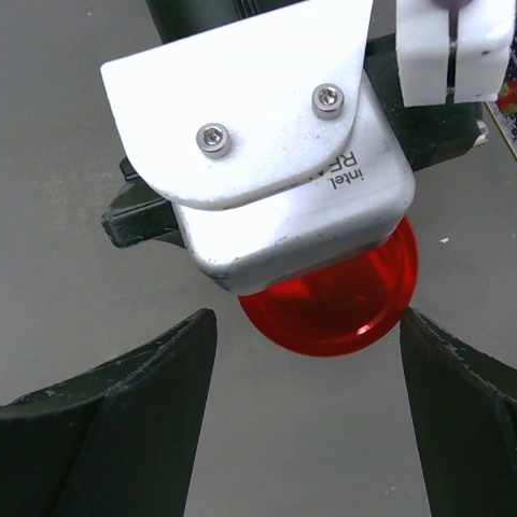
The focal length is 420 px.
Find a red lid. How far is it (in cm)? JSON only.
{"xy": [333, 311], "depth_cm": 14.5}
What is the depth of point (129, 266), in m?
0.250
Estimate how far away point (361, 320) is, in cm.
14.5
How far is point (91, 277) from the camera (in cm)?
24.7
